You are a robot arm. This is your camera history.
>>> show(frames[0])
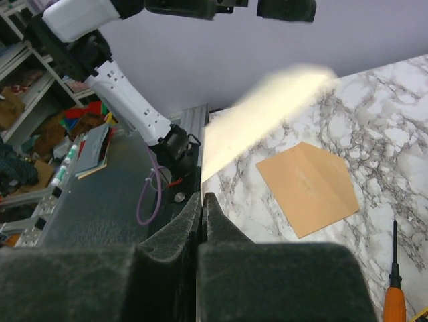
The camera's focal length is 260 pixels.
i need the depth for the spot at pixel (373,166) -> about 542 millimetres
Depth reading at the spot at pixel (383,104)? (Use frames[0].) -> about 638 millimetres
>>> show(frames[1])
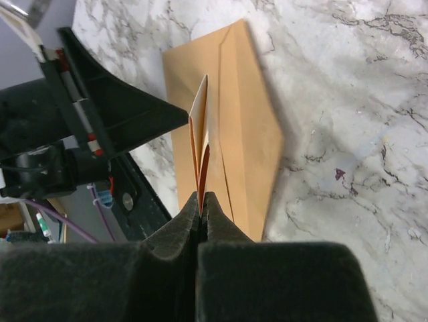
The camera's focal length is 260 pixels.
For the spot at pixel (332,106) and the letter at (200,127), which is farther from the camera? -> the spot at pixel (332,106)
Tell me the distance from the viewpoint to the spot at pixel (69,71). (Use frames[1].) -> about 216 millimetres
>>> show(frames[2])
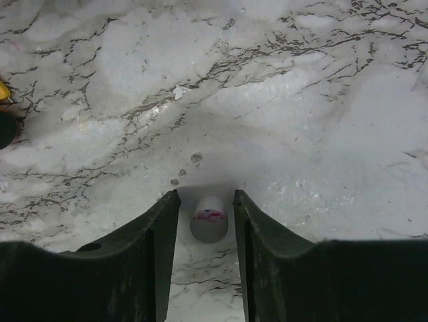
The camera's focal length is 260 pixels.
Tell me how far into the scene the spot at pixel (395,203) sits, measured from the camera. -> about 150 millimetres
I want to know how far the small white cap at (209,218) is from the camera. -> about 134 millimetres
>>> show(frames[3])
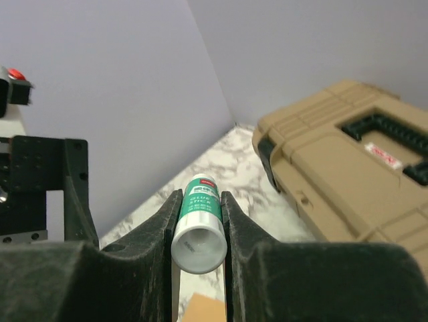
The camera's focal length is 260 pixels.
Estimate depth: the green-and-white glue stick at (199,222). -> about 93 millimetres
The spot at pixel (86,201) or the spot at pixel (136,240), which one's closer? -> the spot at pixel (136,240)
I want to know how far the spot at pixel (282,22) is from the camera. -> about 577 millimetres
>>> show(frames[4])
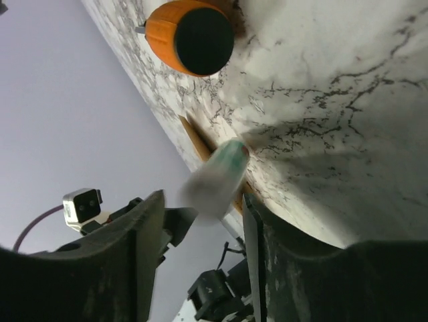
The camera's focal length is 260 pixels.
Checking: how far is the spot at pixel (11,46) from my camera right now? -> about 647 millimetres
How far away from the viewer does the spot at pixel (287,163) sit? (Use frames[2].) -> about 149 millimetres
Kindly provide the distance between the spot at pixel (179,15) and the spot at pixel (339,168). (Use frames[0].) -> about 490 millimetres
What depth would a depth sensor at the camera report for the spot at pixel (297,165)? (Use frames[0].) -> about 611 millimetres
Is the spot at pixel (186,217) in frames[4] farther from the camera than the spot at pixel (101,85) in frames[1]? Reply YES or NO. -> YES
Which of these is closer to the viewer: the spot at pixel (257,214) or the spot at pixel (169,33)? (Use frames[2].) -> the spot at pixel (257,214)
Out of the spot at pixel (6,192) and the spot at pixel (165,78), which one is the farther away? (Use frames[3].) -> the spot at pixel (165,78)
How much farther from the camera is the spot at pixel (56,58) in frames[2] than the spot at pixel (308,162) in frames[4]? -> 35 millimetres
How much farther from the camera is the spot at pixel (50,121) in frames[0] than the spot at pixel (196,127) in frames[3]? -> 1645 millimetres
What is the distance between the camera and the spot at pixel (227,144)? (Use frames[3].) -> about 886 millimetres
